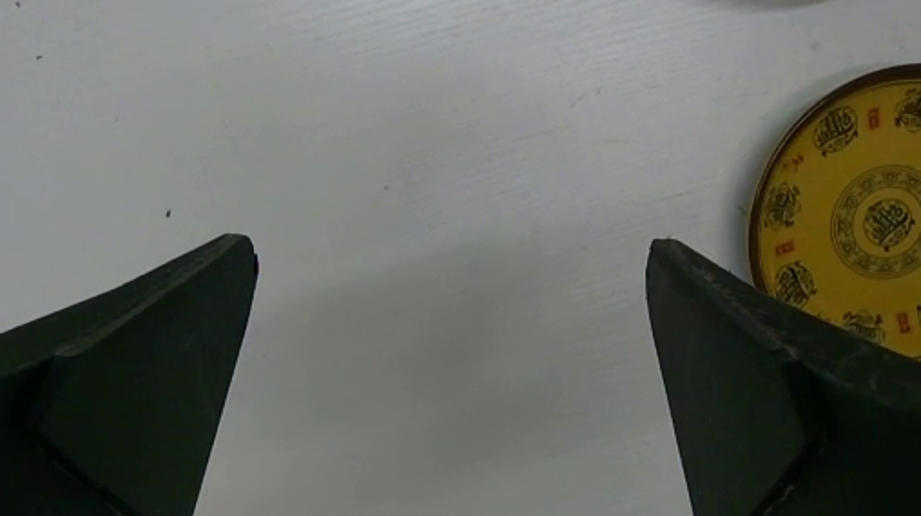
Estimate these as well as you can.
As pictured, are the gripper fingers to the left or the right of the yellow plate at column 909, row 212? Answer: left
Would the fingertips end up beyond the yellow plate at column 909, row 212 if the gripper moved forward exactly 200 millimeters? Answer: yes
